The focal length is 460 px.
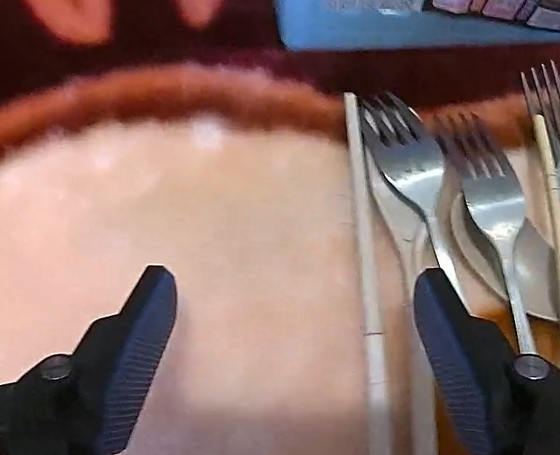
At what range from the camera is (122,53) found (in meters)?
0.19

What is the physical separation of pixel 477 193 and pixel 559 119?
0.193ft

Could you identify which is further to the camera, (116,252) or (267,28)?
(267,28)

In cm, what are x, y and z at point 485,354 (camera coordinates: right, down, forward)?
(4.0, 2.6, 8.4)

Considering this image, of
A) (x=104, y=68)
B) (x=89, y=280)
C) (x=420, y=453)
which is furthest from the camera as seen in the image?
(x=104, y=68)

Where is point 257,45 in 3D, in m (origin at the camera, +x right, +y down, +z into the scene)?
(-0.010, -0.079, 0.191)

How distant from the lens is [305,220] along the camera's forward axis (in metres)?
0.16

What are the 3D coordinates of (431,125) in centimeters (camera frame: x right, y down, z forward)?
(5.9, -3.8, 17.0)

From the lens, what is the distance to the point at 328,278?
149 mm

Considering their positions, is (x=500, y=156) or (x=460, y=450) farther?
(x=500, y=156)

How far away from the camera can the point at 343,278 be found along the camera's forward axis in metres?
0.15

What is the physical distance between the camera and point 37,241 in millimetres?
152

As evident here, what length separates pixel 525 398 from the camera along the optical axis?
0.236 ft

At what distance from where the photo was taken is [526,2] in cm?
16.8

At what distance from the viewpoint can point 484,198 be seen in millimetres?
148

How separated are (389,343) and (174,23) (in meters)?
0.16

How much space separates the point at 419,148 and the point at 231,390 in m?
0.10

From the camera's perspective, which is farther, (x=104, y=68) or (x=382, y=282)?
(x=104, y=68)

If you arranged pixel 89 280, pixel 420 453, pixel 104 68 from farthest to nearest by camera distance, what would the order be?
pixel 104 68, pixel 89 280, pixel 420 453

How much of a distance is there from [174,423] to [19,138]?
126 mm

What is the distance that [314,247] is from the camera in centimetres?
15.3

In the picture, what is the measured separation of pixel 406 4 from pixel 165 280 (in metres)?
0.14

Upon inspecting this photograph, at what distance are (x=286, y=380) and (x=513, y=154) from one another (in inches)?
4.71
